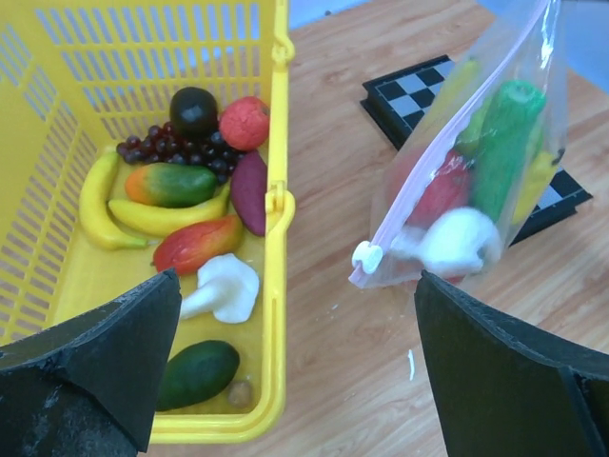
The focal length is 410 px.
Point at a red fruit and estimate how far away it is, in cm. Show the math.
Pixel: (245, 114)
Opposite edges: (244, 97), (244, 150)
Size in the image = 150 - 97 = 53 px
Actual size ≈ 6.6 cm
Depth = focal length × actual size / size in the image = 410 × 6.6 / 53 = 51.1 cm
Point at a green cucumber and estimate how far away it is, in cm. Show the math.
Pixel: (204, 367)
Opposite edges: (186, 347), (204, 401)
Size in the image = √((204 - 186)² + (401 - 347)²) = 57 px
Actual size ≈ 5.5 cm
Depth = focal length × actual size / size in the image = 410 × 5.5 / 57 = 39.6 cm
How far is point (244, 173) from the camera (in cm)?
52.4
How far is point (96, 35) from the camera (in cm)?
47.3
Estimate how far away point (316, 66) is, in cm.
71.1
